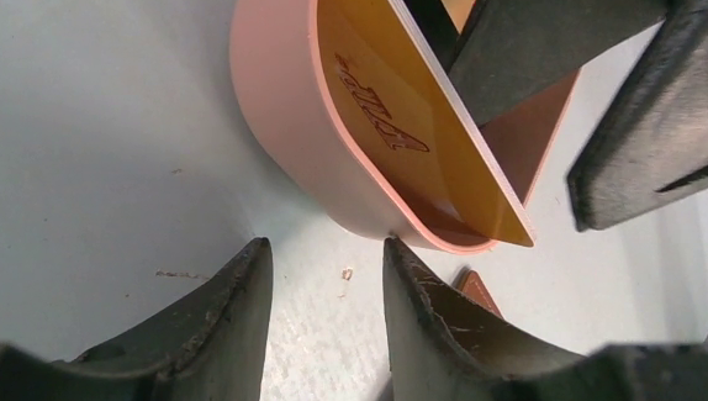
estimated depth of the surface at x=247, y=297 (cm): 10.2
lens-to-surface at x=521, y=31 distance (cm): 14.1
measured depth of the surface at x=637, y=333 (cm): 34.5
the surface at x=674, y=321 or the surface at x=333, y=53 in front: surface at x=333, y=53
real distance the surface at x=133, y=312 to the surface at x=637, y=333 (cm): 32.4
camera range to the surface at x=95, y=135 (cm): 12.1
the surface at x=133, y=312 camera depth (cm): 12.8
